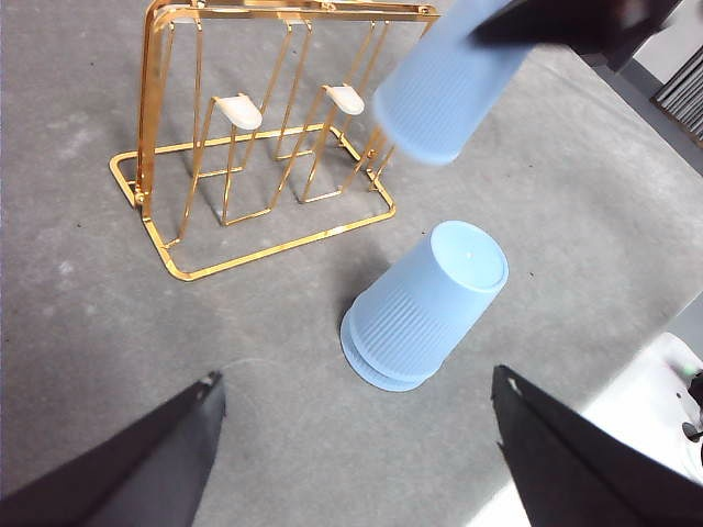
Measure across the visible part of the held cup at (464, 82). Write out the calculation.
Physical size ≈ 5.6 cm
Opposite edges: (416, 44), (492, 104)
Size in pixels = √((492 - 416)² + (104 - 44)²) = 97 px
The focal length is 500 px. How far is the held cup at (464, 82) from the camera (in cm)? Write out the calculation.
Depth = focal length × physical size / size in pixels = 500 × 5.6 / 97 = 28.9 cm
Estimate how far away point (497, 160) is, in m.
0.629
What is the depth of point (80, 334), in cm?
32.2
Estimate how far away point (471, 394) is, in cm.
41.3
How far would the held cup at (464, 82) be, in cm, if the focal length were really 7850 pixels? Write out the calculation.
Depth = focal length × physical size / size in pixels = 7850 × 5.6 / 97 = 453.2 cm
